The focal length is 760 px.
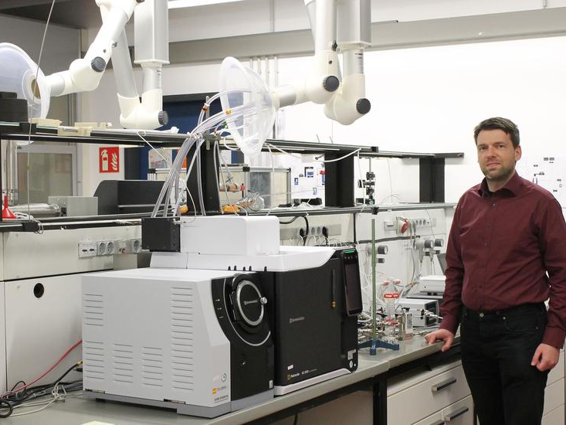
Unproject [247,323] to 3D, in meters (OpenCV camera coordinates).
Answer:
(-0.10, 0.30, 2.07)

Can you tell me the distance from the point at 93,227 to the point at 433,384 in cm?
148

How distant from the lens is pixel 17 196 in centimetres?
305

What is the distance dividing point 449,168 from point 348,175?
1.28m

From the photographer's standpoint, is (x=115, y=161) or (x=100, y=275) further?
(x=115, y=161)

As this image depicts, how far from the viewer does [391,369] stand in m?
2.88

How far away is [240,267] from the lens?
7.18ft

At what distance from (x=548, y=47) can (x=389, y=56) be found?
0.99 meters

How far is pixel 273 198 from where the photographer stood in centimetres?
380

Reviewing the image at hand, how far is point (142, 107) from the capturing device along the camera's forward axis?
9.13ft

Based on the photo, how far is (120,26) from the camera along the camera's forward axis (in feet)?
8.38

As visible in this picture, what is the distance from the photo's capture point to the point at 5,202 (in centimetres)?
250

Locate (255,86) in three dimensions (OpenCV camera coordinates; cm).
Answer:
(-8, -36, 222)

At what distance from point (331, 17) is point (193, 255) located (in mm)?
1132

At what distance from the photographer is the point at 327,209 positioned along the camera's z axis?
334 cm

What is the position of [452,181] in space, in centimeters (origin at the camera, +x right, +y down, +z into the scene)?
(103, -18, 462)

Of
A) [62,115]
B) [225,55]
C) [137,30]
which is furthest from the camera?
[62,115]

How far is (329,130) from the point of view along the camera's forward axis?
5134mm

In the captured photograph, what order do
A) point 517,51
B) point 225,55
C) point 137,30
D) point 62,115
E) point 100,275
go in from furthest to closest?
point 62,115
point 225,55
point 517,51
point 137,30
point 100,275

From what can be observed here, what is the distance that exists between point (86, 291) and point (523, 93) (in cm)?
308

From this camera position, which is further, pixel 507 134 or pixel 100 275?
pixel 507 134

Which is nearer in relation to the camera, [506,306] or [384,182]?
[506,306]

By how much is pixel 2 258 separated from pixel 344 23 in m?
1.50
